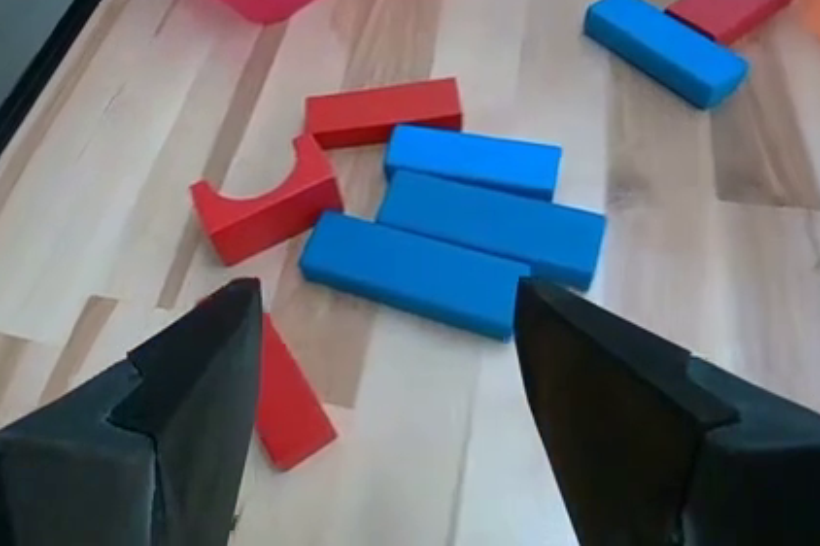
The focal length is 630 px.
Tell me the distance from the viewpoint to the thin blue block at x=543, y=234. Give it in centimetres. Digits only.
25.2
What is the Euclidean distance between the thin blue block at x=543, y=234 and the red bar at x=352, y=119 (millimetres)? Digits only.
105
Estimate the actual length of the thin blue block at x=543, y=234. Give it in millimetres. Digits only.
90
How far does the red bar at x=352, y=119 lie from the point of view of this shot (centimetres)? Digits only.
30.5
